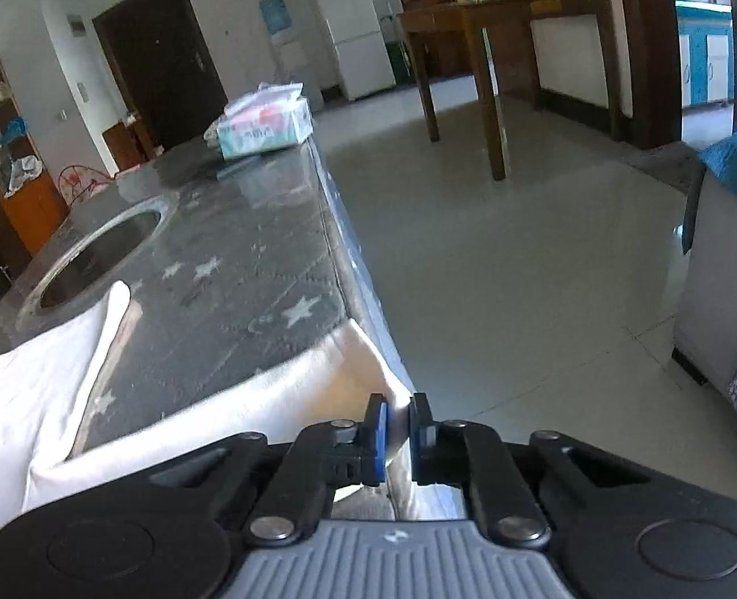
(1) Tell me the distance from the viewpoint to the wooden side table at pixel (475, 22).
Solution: 4.3 ft
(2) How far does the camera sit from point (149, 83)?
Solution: 11.7 ft
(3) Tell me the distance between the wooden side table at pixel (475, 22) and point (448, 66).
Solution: 7.8 ft
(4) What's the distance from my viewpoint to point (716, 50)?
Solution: 4.8 ft
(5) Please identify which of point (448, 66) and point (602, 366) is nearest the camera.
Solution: point (602, 366)
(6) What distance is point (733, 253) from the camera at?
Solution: 1.7 ft
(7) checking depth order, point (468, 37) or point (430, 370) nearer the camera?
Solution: point (430, 370)
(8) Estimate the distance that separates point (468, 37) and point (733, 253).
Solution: 4.2 ft
